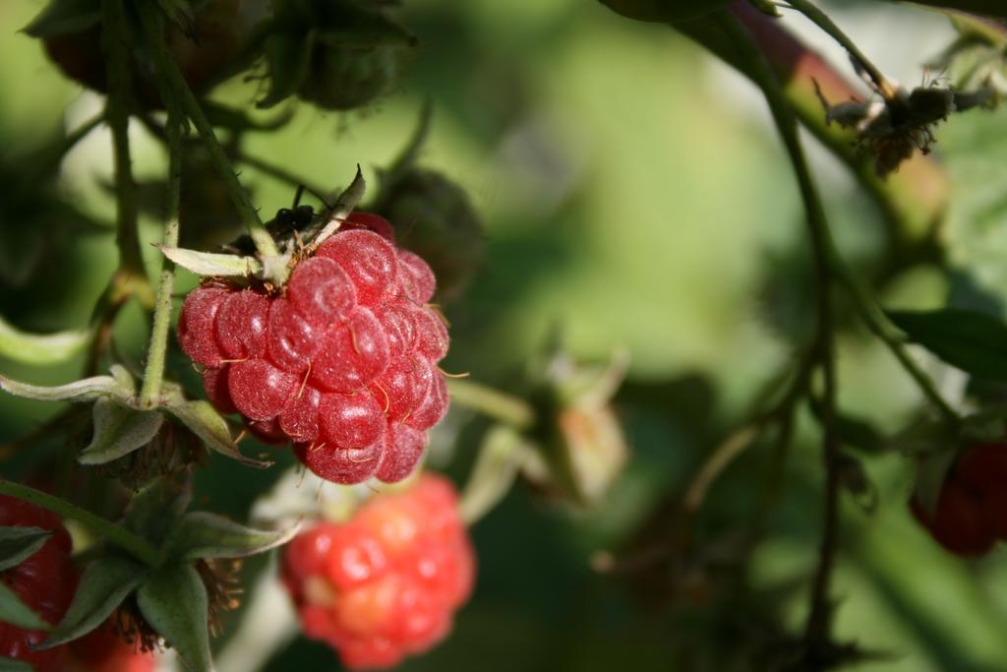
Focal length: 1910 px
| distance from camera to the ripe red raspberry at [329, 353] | 12.0 cm. |
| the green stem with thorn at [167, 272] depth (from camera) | 12.1 cm. |
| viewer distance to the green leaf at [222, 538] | 13.3 cm. |
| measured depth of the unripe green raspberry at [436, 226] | 15.7 cm. |
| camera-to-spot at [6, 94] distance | 20.7 cm. |
